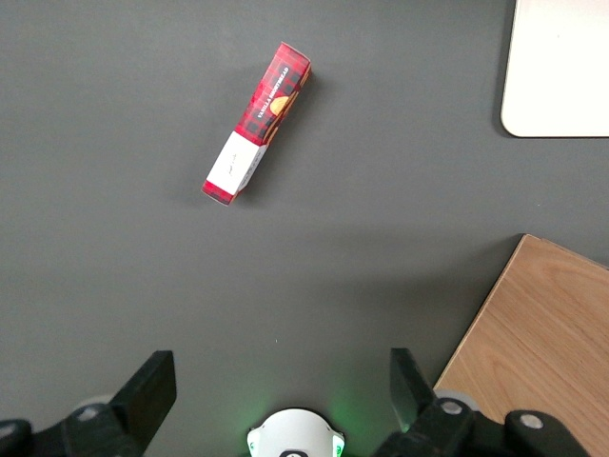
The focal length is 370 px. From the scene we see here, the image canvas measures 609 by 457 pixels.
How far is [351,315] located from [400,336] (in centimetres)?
9.7

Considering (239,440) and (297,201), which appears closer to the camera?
(297,201)

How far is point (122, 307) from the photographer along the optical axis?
65.1 centimetres

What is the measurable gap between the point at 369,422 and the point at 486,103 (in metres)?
0.600

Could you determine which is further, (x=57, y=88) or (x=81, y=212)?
(x=81, y=212)

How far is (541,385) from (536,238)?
0.739ft

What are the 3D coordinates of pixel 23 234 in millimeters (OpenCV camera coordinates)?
(-478, 2, 617)

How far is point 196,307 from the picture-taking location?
2.125 ft

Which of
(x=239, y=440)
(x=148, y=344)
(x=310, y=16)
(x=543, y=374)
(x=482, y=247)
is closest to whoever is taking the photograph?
(x=543, y=374)

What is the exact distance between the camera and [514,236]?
1.973 feet

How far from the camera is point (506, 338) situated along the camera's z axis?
1.779 feet

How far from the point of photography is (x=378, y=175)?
0.578 metres

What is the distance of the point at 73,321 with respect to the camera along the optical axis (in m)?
0.661

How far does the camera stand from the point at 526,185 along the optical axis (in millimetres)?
578

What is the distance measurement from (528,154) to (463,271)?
20.9 centimetres

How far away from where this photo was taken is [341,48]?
529mm

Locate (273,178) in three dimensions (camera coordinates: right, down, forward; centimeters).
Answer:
(-5.3, -8.7, 58.3)

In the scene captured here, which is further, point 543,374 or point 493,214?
point 493,214

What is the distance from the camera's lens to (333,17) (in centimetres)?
51.9

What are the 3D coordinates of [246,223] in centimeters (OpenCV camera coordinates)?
(-9.9, -1.7, 60.3)

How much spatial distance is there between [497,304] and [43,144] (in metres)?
0.764

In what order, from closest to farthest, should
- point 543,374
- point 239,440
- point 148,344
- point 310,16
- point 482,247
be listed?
1. point 543,374
2. point 310,16
3. point 482,247
4. point 148,344
5. point 239,440

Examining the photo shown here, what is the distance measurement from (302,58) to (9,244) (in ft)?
1.896
